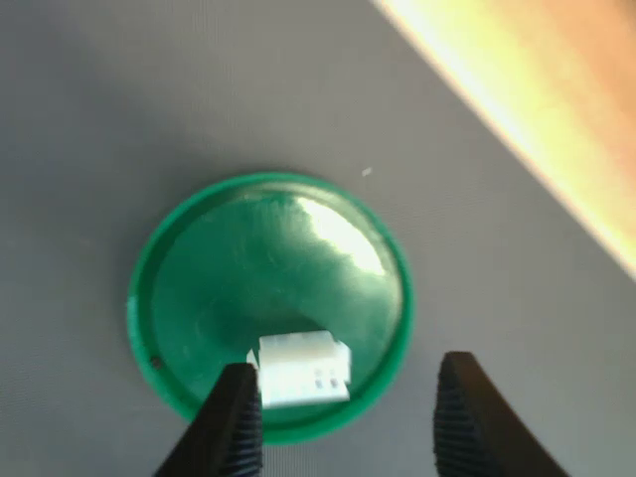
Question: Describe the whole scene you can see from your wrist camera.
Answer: I'm looking down at a dark grey surface with a round green plastic piece on it, and a small white object sits inside its rim. My two dark gripper fingers are open at the bottom of the view. A blurry, light wood-coloured object cuts across the upper right corner.

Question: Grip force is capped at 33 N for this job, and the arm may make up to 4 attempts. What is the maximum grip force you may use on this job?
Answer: 33 N

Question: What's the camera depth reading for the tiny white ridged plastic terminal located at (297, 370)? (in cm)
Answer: Roughly 16.4 centimeters.

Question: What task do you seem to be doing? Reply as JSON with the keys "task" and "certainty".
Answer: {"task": "picking up or placing a small white part on a round green lid or dish", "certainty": "medium"}

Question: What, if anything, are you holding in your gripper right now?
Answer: Nothing; the jaws are open.

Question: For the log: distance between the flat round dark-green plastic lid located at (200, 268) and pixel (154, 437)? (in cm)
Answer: Just about 5.9 centimeters.

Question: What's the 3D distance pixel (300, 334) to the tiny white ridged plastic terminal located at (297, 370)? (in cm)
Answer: My estimate is 1.8 centimeters.

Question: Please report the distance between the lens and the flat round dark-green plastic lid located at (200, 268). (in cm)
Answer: 17.4 centimeters.

